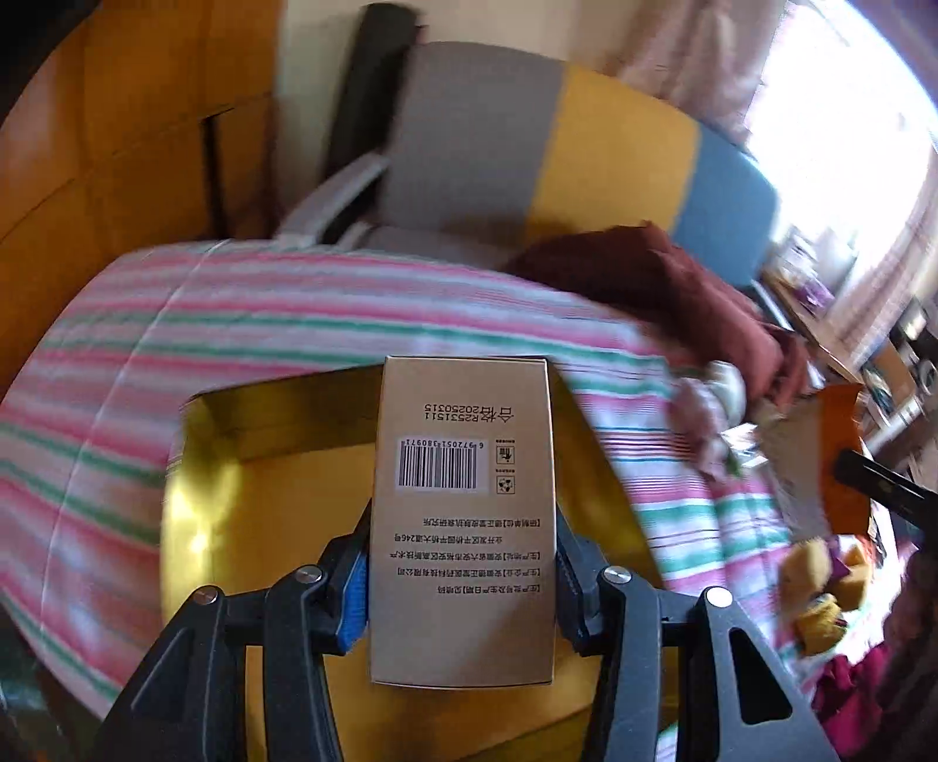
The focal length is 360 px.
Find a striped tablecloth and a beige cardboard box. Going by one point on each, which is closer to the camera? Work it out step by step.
Striped tablecloth: pixel (292, 305), depth ≈ 32.4 cm
Beige cardboard box: pixel (462, 516), depth ≈ 9.2 cm
Compare the depths: 9.2 < 32.4
Closer: beige cardboard box
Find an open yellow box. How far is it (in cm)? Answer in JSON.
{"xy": [292, 510], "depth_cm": 21.2}
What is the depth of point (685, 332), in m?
0.392
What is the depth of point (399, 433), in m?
0.099
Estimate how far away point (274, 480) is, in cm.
22.0
